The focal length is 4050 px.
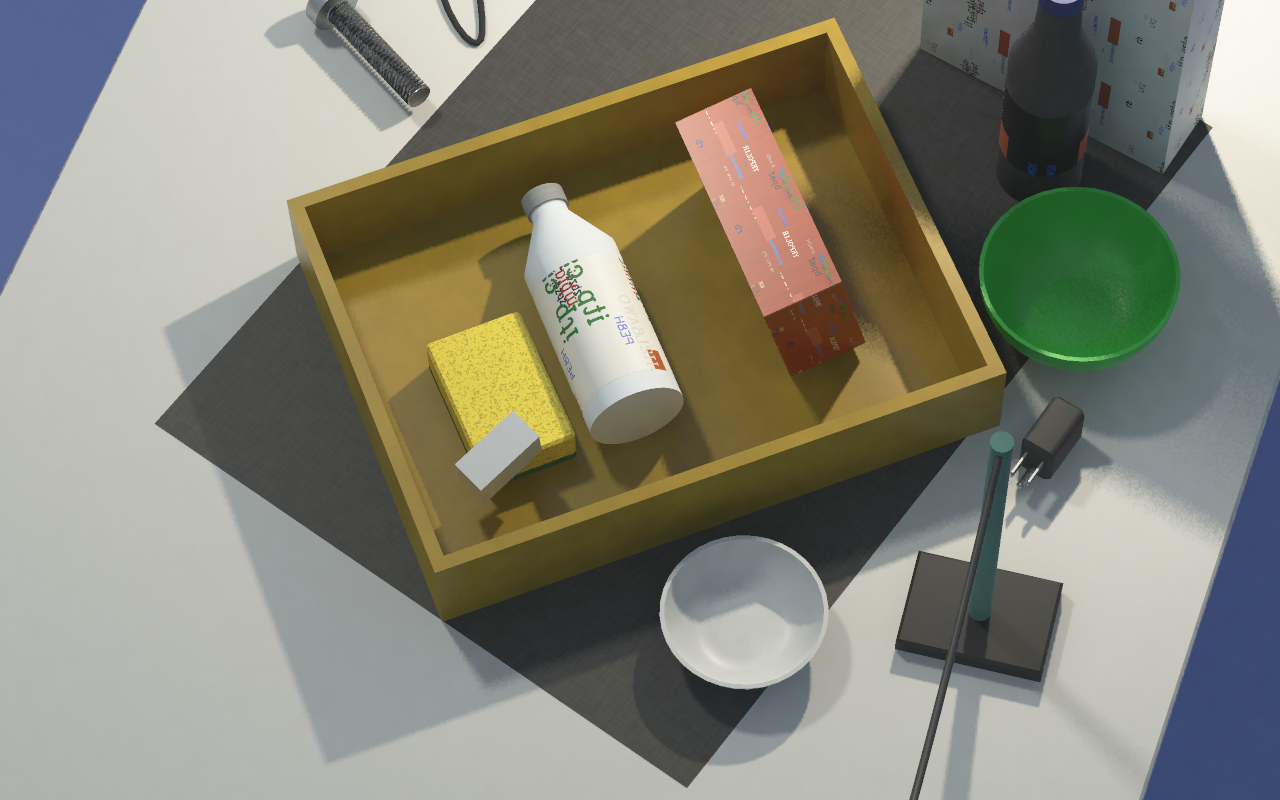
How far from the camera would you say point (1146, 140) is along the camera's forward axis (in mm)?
2798

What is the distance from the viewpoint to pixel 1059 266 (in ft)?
9.130

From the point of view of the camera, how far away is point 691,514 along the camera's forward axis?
105.21 inches

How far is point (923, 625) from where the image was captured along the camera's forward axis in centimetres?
264.7

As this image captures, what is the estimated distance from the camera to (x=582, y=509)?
8.610 feet

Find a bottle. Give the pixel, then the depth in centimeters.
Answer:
[596, 323], 269.6 centimeters

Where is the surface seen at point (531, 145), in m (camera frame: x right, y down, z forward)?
(-0.074, -0.175, 2.776)

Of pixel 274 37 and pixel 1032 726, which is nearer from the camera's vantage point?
pixel 1032 726

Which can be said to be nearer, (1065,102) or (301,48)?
(1065,102)

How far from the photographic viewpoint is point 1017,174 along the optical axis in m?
2.786

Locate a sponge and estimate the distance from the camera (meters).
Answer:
(500,386), 2.714 meters

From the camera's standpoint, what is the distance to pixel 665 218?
110.61 inches

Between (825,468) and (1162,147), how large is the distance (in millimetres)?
340

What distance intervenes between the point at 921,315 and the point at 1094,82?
0.201 metres

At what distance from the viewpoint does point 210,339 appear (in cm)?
277.5

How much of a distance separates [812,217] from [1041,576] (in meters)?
0.312

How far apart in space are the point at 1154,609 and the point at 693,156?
431 mm

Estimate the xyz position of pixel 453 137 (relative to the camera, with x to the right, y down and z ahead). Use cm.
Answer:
(-13.1, -18.5, 284.7)

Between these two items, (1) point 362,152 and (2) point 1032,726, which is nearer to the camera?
(2) point 1032,726
